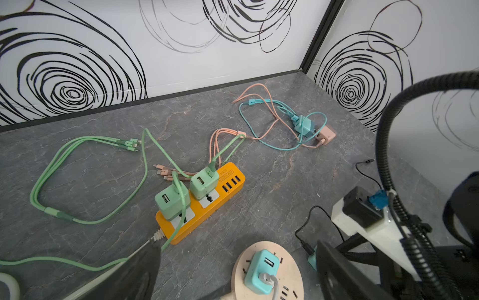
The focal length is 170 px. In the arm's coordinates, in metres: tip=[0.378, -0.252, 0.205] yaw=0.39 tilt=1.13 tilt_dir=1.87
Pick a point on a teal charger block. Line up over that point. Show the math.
Teal charger block: at (265, 263)
Where the gripper would land: (209, 276)
Gap right in the picture ≈ 0.062 m
Gap up in the picture ≈ 0.008 m
Picture right, in the arm's axes = (cos(yaw), sin(yaw)) = (cos(0.39), sin(0.39)) = (0.925, 0.380)
Picture up, in the arm's axes = (-sin(yaw), cos(yaw)) = (-0.380, 0.925)
Move = gap right × picture right + gap up × picture up = 0.062 × (0.925, 0.380) + 0.008 × (-0.380, 0.925) = (0.054, 0.031) m
Goal = tip + move = (0.378, -0.252) + (0.054, 0.031) = (0.432, -0.221) m
Length of the move = √(0.054² + 0.031²) = 0.062 m
Lined up before moving (within 0.02 m)? 0.062 ≥ 0.02, so no
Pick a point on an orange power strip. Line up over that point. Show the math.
Orange power strip: at (203, 207)
Where the gripper would land: (209, 276)
Gap right in the picture ≈ -0.019 m
Gap up in the picture ≈ 0.082 m
Picture right, in the arm's axes = (cos(yaw), sin(yaw)) = (cos(0.39), sin(0.39)) = (0.925, 0.380)
Picture up, in the arm's axes = (-sin(yaw), cos(yaw)) = (-0.380, 0.925)
Move = gap right × picture right + gap up × picture up = -0.019 × (0.925, 0.380) + 0.082 × (-0.380, 0.925) = (-0.049, 0.069) m
Goal = tip + move = (0.378, -0.252) + (-0.049, 0.069) = (0.329, -0.183) m
Length of the move = √((-0.049)² + 0.069²) = 0.085 m
Lined up before moving (within 0.02 m)? 0.085 ≥ 0.02, so no
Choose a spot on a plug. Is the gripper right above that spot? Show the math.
Plug: at (167, 198)
Where the gripper would land: (209, 276)
Gap right in the picture ≈ -0.069 m
Gap up in the picture ≈ 0.075 m
Picture right, in the arm's axes = (cos(yaw), sin(yaw)) = (cos(0.39), sin(0.39)) = (0.925, 0.380)
Picture up, in the arm's axes = (-sin(yaw), cos(yaw)) = (-0.380, 0.925)
Move = gap right × picture right + gap up × picture up = -0.069 × (0.925, 0.380) + 0.075 × (-0.380, 0.925) = (-0.092, 0.043) m
Goal = tip + move = (0.378, -0.252) + (-0.092, 0.043) = (0.286, -0.209) m
Length of the move = √((-0.092)² + 0.043²) = 0.102 m
Lined up (within 0.02 m)? 0.102 ≥ 0.02, so no
